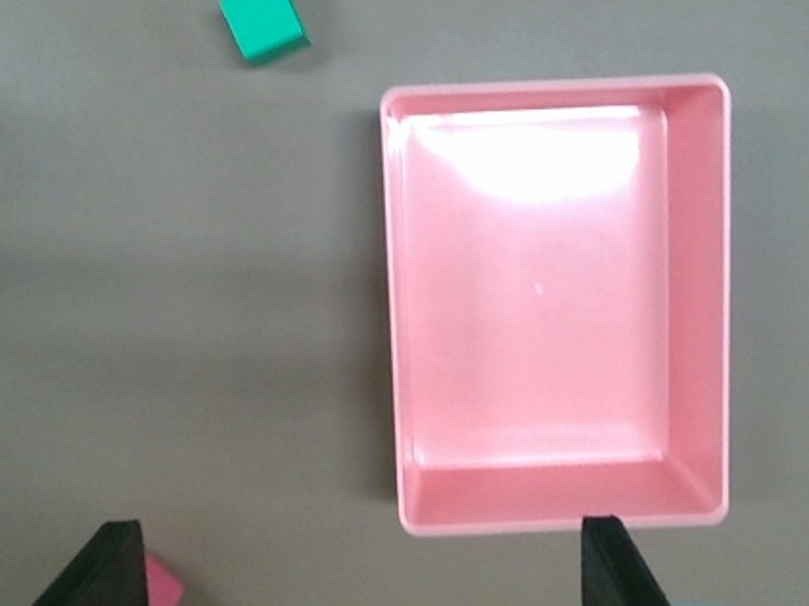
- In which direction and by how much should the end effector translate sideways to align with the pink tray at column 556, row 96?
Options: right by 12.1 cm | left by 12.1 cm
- right by 12.1 cm
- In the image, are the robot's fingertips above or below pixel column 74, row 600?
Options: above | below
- above
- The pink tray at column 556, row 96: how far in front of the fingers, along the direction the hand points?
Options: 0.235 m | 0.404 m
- 0.404 m
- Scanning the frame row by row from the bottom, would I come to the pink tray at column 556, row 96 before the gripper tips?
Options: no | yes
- no
